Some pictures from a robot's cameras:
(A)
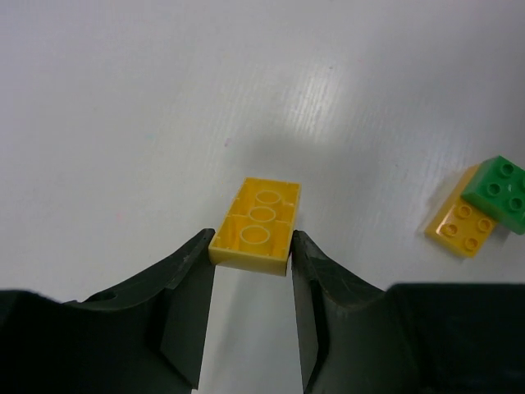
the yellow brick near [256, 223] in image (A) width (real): 31 mm
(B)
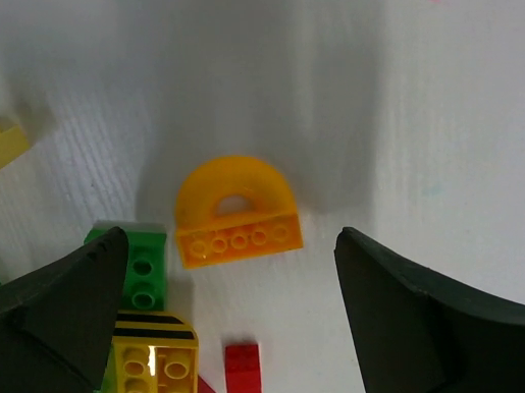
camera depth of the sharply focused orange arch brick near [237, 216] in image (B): 157 mm
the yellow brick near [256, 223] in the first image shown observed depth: 144 mm
